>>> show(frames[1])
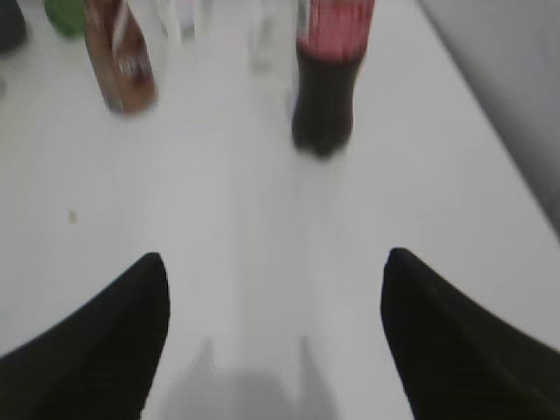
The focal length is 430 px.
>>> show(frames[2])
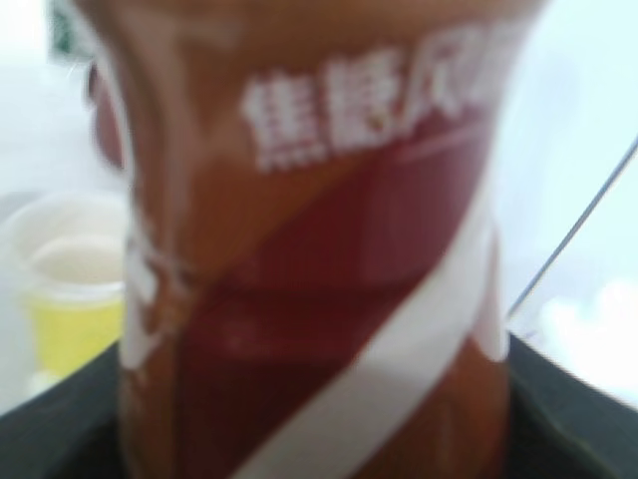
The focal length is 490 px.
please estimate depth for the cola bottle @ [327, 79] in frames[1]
14.2 inches.
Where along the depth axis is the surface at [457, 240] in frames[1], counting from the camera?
14.6 inches.
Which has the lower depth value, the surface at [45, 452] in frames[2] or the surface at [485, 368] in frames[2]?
The surface at [45, 452] in frames[2].
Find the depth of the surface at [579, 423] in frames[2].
2.6 inches.
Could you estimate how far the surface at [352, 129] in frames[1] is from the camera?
16.5 inches.
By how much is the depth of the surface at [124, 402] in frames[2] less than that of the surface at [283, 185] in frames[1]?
13.0 inches.
